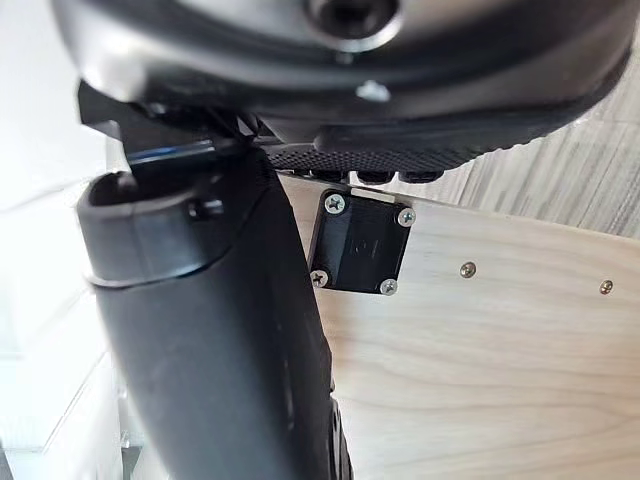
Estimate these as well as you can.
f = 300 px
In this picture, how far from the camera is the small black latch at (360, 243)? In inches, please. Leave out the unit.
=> 4.8
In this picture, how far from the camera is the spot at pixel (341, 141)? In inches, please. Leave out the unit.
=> 2.3
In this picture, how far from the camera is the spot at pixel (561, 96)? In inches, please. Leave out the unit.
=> 1.9
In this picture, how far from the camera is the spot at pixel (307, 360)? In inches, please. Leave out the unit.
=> 2.4
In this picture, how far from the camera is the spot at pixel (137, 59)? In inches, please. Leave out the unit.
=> 1.7
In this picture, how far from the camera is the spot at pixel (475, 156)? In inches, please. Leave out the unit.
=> 2.6
